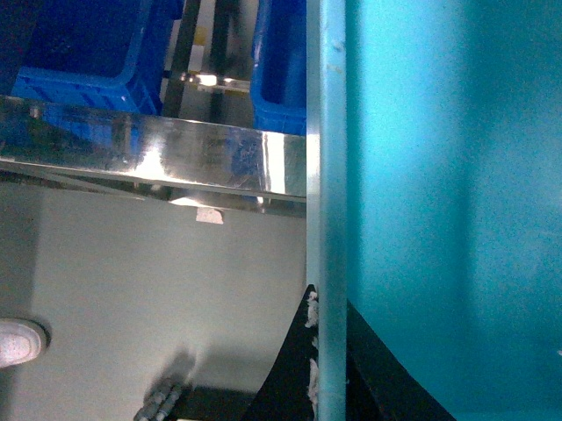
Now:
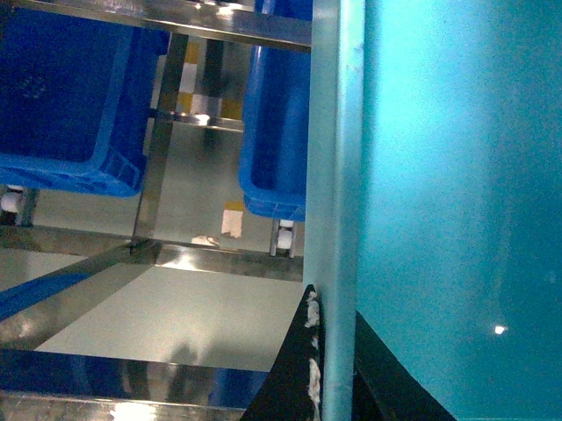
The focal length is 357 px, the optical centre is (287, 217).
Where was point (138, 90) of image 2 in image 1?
[158, 37]
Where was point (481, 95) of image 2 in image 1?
out of view
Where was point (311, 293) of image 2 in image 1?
on the gripper
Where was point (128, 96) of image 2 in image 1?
[151, 36]
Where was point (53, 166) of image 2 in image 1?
[87, 80]
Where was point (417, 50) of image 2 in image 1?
out of view
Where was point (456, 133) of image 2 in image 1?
out of view
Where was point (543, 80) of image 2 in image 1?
out of view
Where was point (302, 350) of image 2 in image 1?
on the gripper
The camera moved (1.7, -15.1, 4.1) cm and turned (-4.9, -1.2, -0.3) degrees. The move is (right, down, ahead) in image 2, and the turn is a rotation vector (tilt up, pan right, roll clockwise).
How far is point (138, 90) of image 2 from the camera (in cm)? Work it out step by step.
Same point in image 1: (158, 37)
Lens distortion: small
Without the rotation = (158, 37) rotated by (4.9, 1.2, 0.3) degrees = (161, -2)
Disparity in y = -2 - 90 = -92 px
Pixels from centre = -2 - 217 = -219 px
Depth = (focal length × move down - pixels from centre × move ahead) / disparity = (357 × (-15.1) - (-219) × 4.1) / (-92) = (-5390.7 - (-897.9)) / (-92) = -4492.8 / (-92) = 48.8 cm
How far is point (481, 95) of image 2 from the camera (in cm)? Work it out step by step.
Same point in image 1: out of view, so can't triangulate
Estimated depth ≈ 17.0 cm
